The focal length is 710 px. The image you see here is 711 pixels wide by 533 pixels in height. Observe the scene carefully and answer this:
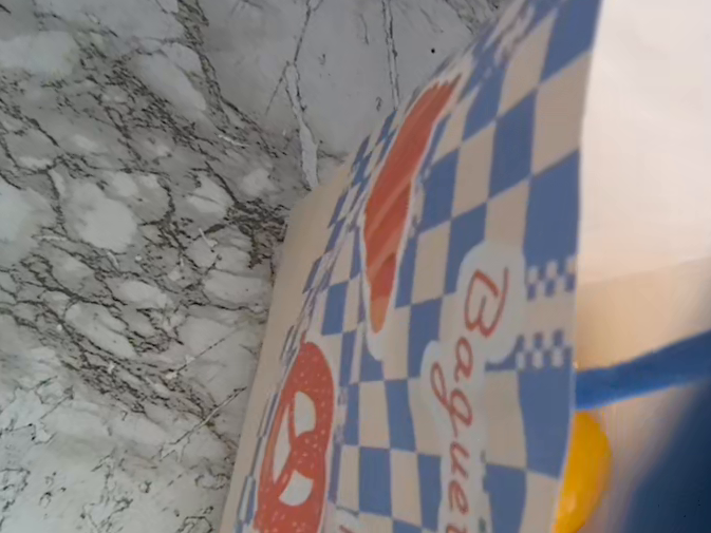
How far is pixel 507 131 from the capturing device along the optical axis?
0.095m

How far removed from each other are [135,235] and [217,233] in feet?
0.111

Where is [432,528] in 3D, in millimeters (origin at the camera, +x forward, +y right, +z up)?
(92, 11, -33)

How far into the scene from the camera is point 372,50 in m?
0.374

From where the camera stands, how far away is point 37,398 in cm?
30.4

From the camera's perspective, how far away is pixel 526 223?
0.084 m

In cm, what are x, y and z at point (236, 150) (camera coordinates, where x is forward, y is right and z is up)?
(34.3, -5.1, 4.9)

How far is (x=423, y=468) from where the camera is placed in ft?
0.321

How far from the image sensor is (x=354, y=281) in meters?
0.137

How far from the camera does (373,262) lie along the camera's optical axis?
130 millimetres

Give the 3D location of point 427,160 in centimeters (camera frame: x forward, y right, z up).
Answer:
(11.9, 1.3, 1.6)

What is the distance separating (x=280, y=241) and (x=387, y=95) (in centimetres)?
9.3

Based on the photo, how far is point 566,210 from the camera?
76mm

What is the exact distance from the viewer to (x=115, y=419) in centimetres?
31.2
